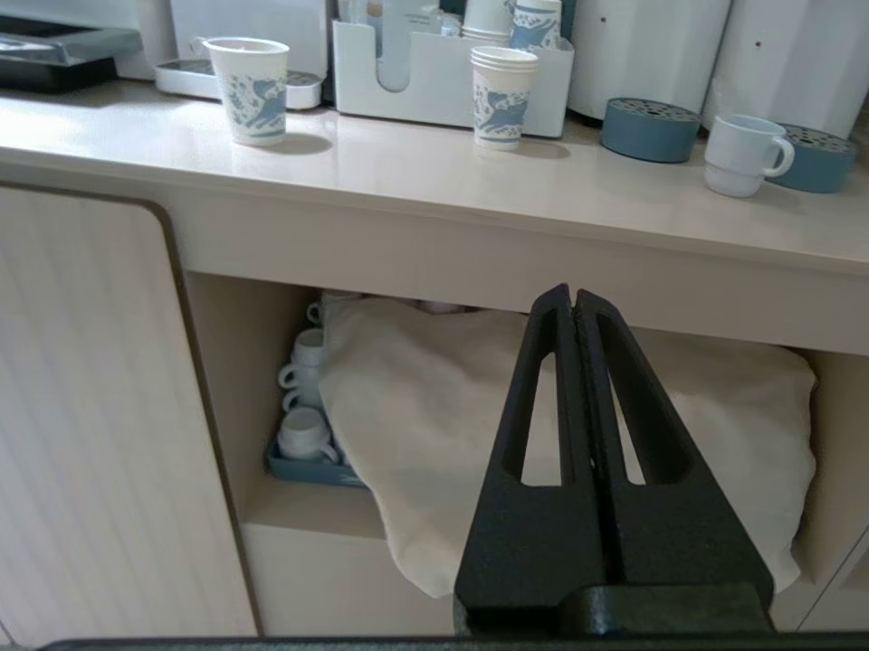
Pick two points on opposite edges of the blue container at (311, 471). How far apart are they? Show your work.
True size ≈ 12.5 cm
Edges: (267, 454), (349, 486)
Size in the image = √((349 - 267)² + (486 - 454)²) = 88 px
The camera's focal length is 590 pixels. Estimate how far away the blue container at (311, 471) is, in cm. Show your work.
Depth = focal length · true size / size in the image = 590 · 12.5 / 88 = 83.8 cm
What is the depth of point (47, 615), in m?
0.907
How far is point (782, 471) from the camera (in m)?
0.826
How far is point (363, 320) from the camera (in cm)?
85.1
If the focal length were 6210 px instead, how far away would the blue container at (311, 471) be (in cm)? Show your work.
Depth = focal length · true size / size in the image = 6210 · 12.5 / 88 = 882.1 cm
